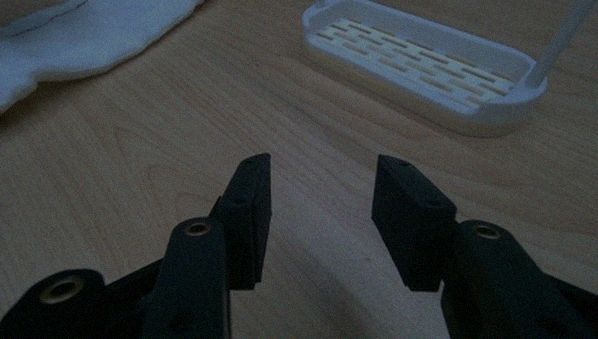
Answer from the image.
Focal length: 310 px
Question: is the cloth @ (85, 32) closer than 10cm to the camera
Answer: No.

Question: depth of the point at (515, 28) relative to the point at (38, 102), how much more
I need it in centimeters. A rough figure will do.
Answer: 4cm.

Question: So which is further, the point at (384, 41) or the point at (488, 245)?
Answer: The point at (384, 41).

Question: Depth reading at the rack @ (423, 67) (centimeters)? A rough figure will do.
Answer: 20cm.

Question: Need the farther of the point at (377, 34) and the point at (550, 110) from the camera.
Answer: The point at (377, 34).

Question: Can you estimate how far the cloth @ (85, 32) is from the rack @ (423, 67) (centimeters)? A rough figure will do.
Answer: 28cm.

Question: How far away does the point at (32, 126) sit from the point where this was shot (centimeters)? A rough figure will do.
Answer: 20cm.

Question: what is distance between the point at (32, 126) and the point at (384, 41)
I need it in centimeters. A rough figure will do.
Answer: 25cm.

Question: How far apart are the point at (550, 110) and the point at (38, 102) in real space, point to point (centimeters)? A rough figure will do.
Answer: 34cm.

